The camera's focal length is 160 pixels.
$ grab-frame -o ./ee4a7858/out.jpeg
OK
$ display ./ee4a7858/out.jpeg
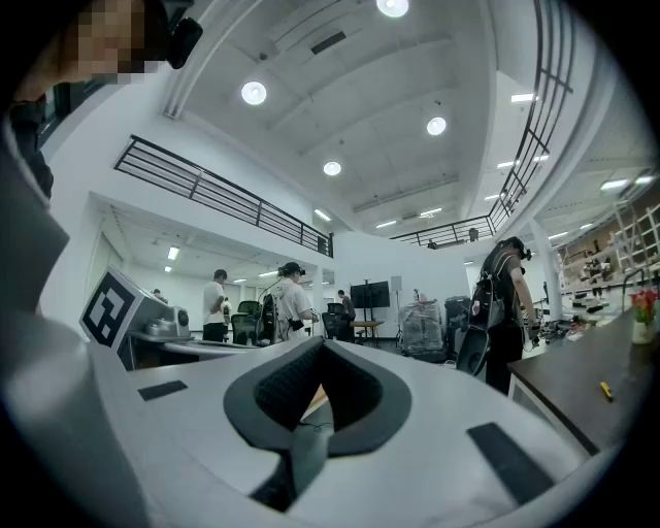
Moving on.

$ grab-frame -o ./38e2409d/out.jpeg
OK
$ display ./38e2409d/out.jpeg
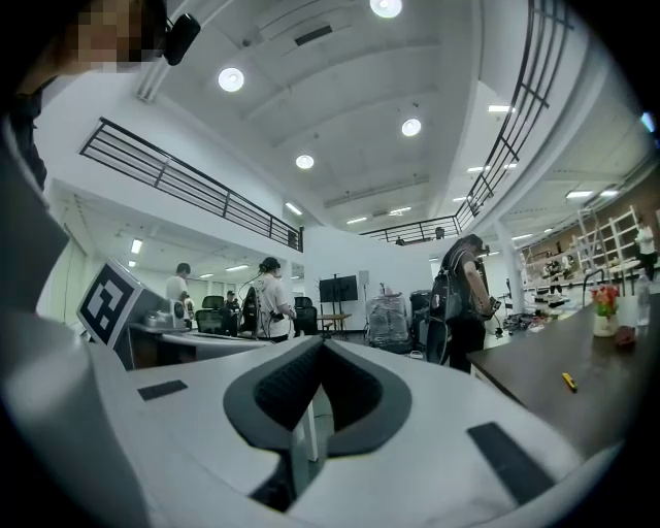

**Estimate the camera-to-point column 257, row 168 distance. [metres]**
3.93

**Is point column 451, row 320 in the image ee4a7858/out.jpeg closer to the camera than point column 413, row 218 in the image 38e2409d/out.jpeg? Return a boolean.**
true

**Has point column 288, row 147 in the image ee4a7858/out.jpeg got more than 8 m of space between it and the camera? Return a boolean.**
false

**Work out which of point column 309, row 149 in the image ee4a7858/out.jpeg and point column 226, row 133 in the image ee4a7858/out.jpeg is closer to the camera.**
point column 226, row 133 in the image ee4a7858/out.jpeg

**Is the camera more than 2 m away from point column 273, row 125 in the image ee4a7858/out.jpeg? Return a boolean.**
true

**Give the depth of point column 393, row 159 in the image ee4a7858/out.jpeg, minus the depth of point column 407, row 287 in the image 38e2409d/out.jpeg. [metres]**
0.93

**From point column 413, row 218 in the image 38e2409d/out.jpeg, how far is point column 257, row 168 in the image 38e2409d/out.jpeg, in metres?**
8.48

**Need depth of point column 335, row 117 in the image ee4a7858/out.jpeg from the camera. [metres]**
3.47

